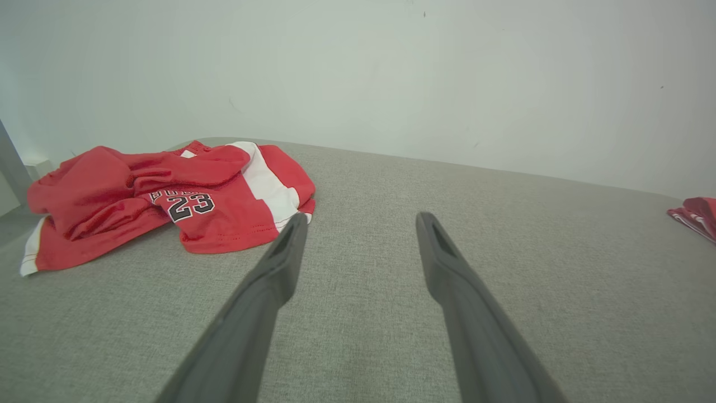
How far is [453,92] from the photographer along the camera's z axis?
600 mm

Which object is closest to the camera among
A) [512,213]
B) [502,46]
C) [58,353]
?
[58,353]

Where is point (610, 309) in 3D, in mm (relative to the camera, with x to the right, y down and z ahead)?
(232, 88, 240)

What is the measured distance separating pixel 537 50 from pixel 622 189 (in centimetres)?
32.8

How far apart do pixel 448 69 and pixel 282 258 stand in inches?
24.74

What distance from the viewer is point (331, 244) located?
0.265 m

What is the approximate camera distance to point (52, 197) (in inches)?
8.56

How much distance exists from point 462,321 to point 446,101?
0.634 m

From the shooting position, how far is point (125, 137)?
0.680m

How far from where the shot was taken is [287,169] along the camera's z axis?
0.360 metres

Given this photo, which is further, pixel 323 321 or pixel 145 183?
pixel 145 183

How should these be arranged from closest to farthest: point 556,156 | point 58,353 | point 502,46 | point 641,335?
point 58,353, point 641,335, point 502,46, point 556,156

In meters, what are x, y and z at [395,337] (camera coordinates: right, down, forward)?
(0.028, 0.093, 0.203)

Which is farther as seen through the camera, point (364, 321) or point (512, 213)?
point (512, 213)

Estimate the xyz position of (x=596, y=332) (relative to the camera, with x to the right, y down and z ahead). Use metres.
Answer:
(0.202, 0.101, 0.221)

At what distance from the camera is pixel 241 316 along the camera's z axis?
66 millimetres

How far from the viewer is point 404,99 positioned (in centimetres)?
61.2

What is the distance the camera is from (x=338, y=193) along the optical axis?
1.113ft

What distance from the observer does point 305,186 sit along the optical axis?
0.321m

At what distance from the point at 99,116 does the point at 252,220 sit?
71.5 cm

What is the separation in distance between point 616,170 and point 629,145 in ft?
0.219

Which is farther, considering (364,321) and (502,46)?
(502,46)

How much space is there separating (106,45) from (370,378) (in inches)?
32.96
